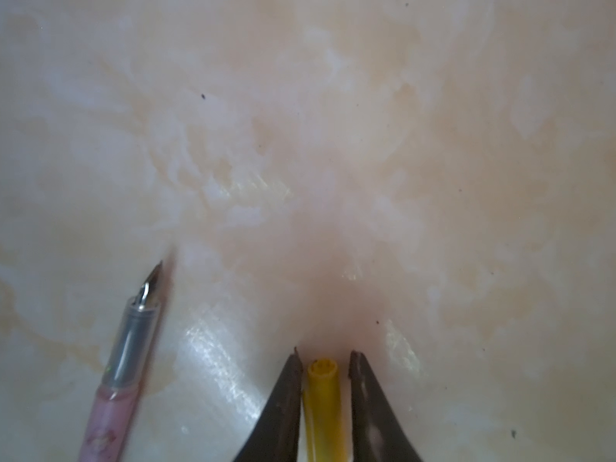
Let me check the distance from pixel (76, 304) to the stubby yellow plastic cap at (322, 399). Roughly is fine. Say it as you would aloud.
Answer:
nine centimetres
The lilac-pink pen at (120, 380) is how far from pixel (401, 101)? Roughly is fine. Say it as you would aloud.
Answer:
thirteen centimetres
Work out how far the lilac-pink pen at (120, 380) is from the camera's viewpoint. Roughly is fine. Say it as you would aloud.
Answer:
nine centimetres
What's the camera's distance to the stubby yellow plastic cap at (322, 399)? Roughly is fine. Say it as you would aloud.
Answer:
nine centimetres
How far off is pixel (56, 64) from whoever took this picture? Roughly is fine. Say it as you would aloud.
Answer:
nine centimetres
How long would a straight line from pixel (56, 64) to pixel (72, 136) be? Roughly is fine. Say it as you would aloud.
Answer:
two centimetres
